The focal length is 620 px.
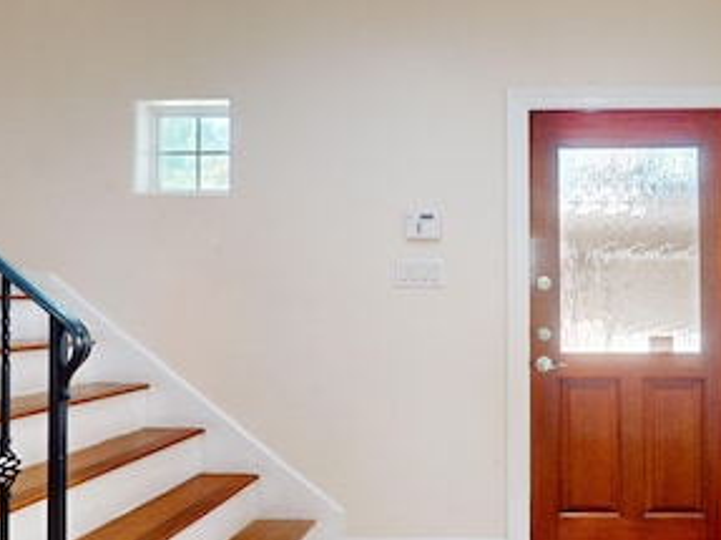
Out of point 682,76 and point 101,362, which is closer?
point 682,76

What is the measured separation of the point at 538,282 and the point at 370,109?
107 centimetres

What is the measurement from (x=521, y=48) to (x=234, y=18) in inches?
51.0

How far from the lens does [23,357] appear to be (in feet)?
8.87

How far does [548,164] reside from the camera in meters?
2.64

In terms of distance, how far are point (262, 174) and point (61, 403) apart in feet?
5.35

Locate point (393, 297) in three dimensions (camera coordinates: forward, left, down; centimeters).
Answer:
(278, -17, 12)

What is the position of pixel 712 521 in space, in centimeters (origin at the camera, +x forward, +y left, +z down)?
(236, -150, 108)

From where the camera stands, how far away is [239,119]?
2999mm

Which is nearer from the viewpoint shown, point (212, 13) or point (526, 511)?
point (526, 511)

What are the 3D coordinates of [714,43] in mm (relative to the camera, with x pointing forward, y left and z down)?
(2459, -1543, -996)

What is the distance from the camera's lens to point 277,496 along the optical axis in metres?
2.85

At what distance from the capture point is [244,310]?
2968 millimetres

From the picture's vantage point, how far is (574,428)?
2549 mm

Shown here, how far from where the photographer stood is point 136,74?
316cm

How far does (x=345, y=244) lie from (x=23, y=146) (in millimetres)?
1544

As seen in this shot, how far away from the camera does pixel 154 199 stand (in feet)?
10.2

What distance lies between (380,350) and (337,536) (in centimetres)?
82

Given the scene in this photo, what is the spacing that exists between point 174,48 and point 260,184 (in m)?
0.74

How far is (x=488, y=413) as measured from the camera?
104 inches
